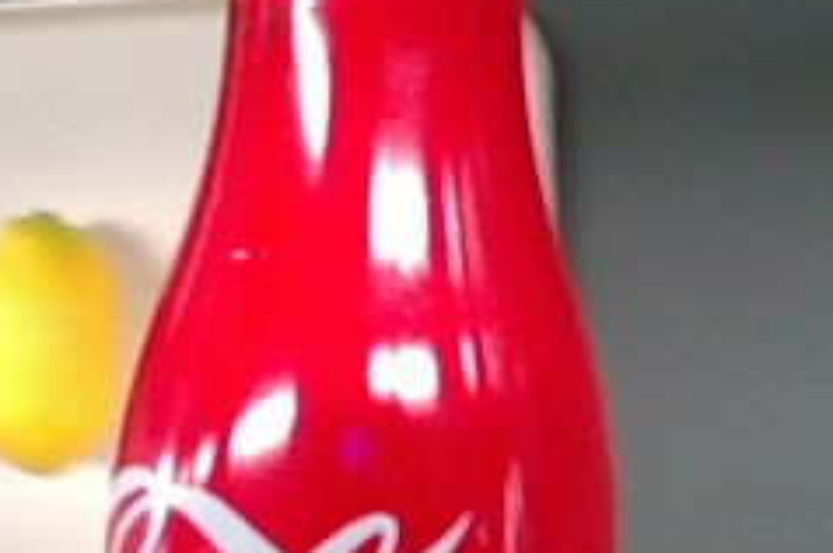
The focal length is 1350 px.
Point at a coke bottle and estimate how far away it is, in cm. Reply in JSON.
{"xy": [362, 488], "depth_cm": 11.2}
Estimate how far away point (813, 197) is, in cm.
42.6
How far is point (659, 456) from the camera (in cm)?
43.2
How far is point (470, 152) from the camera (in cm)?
11.8
